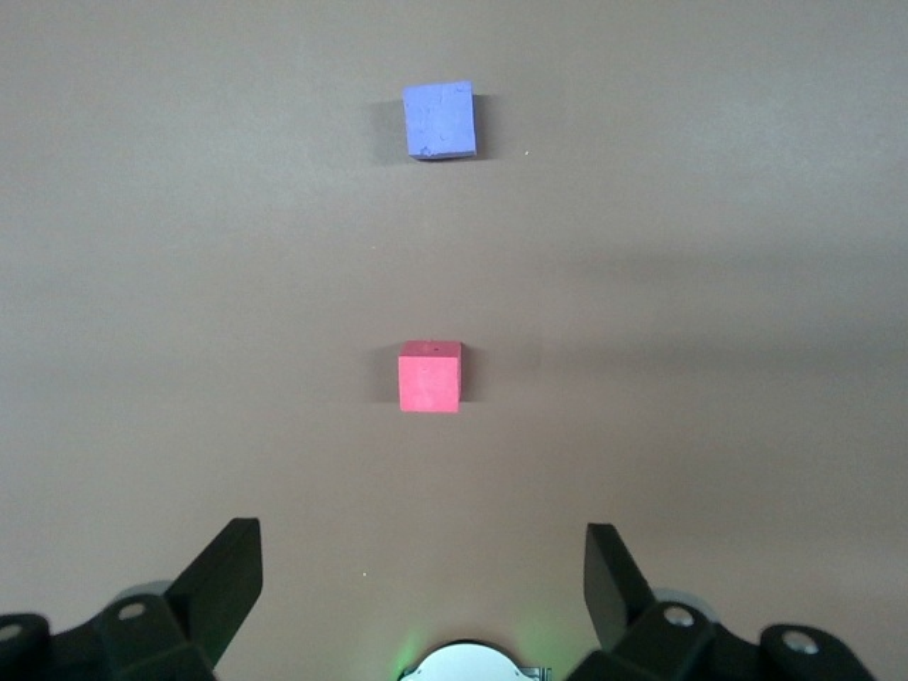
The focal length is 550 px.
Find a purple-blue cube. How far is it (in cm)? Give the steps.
Pixel: (440, 107)
Opposite edges: (436, 85), (443, 158)
Size in the image = √((443 - 436)² + (158 - 85)²) = 73 px
Real size ≈ 6.2 cm
Depth = focal length × real size / size in the image = 550 × 6.2 / 73 = 46.7 cm
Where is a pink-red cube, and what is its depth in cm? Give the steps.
Pixel: (427, 362)
Opposite edges: (429, 341), (429, 412)
Size in the image = 412 - 341 = 71 px
Real size ≈ 7.5 cm
Depth = focal length × real size / size in the image = 550 × 7.5 / 71 = 58.1 cm
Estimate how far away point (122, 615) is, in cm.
10.3
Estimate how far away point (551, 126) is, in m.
0.541
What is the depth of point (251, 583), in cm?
14.5
